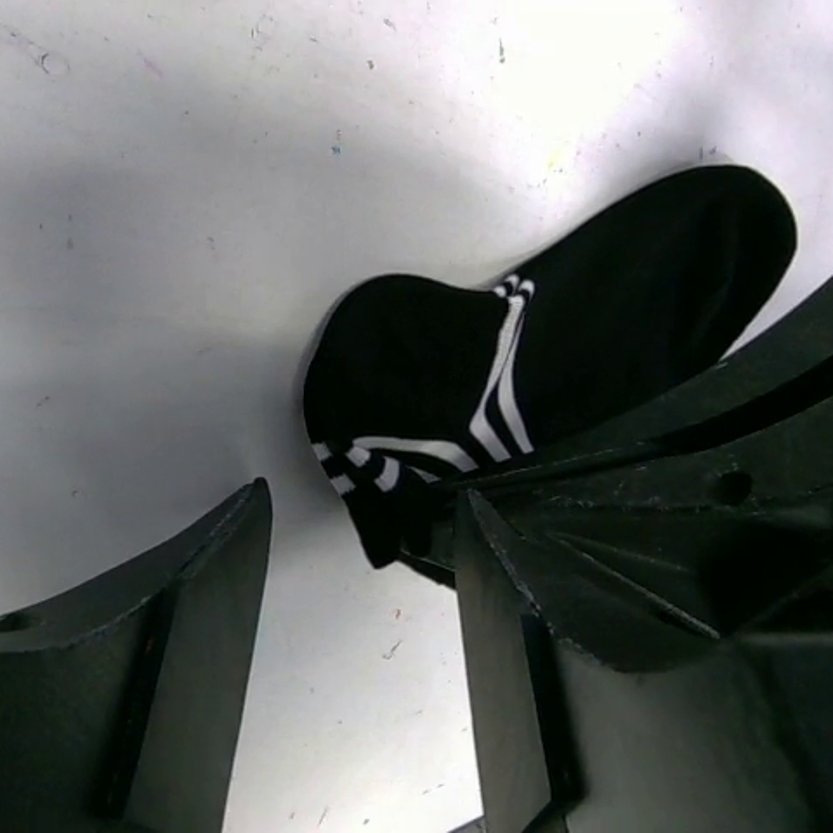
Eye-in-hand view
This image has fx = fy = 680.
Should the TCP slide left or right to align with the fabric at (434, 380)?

Right

